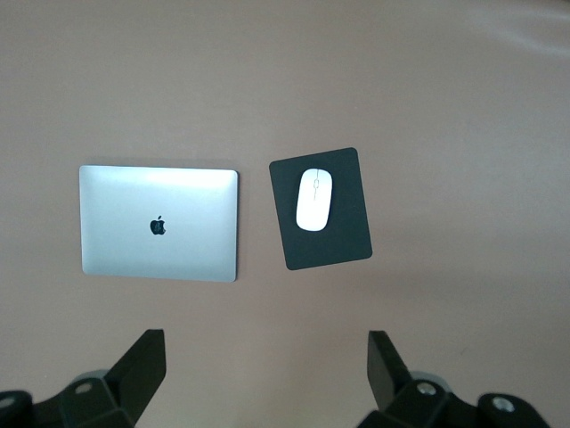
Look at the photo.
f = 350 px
### What would the white mouse measure tip to tip, in m?
Roughly 0.109 meters

### I'm about to grab the silver laptop. How wide is it, in m?
Roughly 0.210 meters

### Okay, and how long is the silver laptop, in m?
Roughly 0.302 meters

